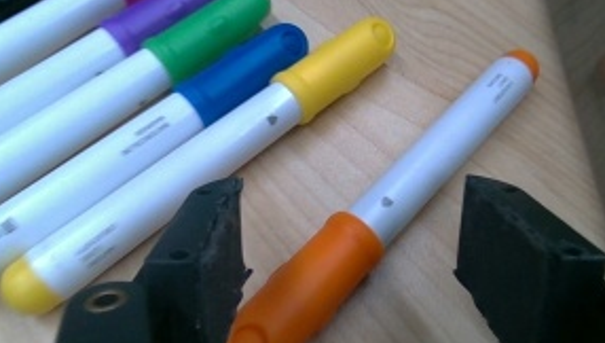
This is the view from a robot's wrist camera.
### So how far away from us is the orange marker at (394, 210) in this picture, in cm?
12.5 cm

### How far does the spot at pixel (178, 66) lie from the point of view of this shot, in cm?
14.3 cm

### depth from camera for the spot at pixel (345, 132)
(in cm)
14.9 cm

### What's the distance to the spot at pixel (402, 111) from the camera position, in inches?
6.1 in

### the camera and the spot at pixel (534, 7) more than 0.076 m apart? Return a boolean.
true

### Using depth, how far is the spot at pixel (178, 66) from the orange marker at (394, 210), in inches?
3.1 in

